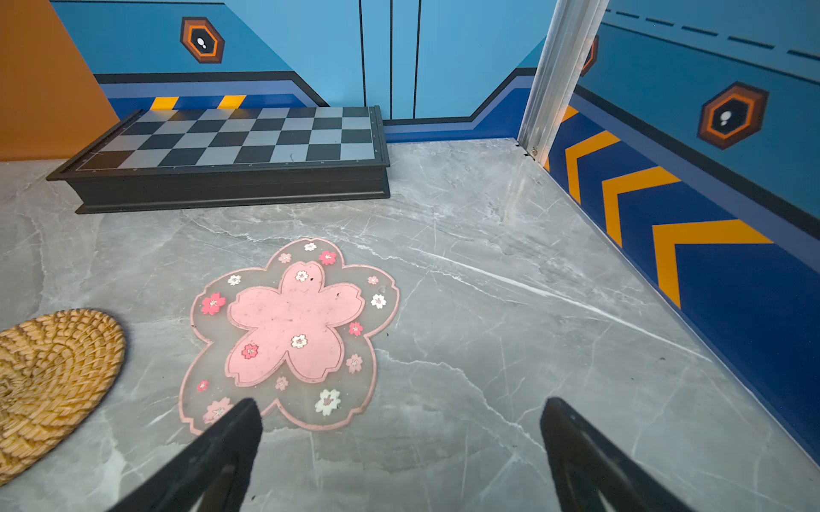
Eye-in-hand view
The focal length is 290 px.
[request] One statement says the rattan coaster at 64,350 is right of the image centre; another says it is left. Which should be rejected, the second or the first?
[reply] the first
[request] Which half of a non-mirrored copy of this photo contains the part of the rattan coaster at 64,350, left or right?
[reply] left
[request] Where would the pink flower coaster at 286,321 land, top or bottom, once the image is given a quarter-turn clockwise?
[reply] top
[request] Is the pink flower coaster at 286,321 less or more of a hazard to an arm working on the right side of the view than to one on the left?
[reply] less
